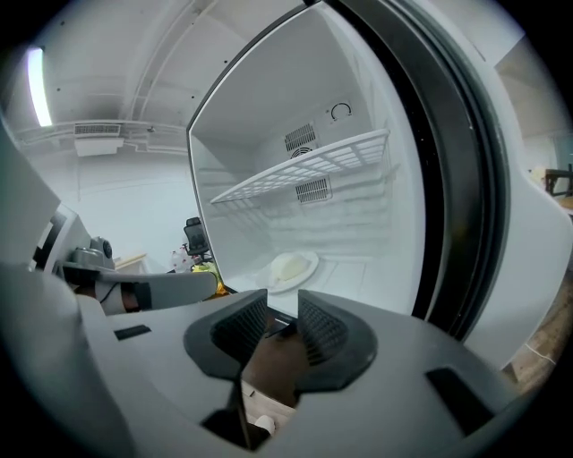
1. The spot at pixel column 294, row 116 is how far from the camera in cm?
That's 29.8 cm.
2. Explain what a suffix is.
A suffix is a group of letters added to the end of a word to change its meaning or grammatical role.
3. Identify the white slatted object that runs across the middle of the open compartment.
It is a wire-style shelf.
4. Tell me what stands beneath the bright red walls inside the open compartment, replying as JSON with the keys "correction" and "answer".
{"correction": "The walls inside the compartment are white, not red.", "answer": "a white plate with a pale item on it"}
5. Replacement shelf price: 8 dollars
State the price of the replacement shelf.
8 dollars
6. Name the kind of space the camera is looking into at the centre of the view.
An open refrigerator or freezer compartment
